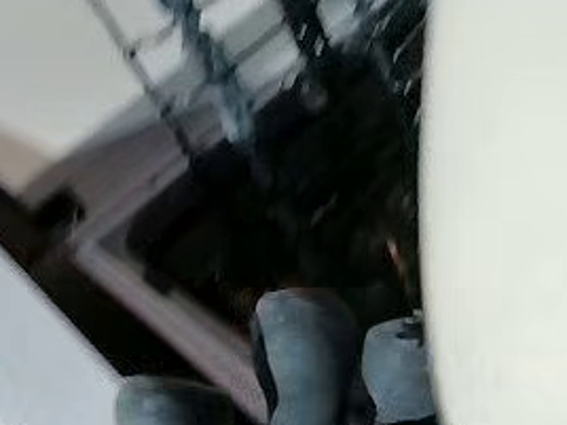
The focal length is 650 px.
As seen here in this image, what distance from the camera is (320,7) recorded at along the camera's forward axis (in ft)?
1.719

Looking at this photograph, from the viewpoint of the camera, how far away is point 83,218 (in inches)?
18.81

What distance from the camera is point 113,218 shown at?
46.4 centimetres

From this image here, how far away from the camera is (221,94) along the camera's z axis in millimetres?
447

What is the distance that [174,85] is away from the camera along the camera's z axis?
475 millimetres
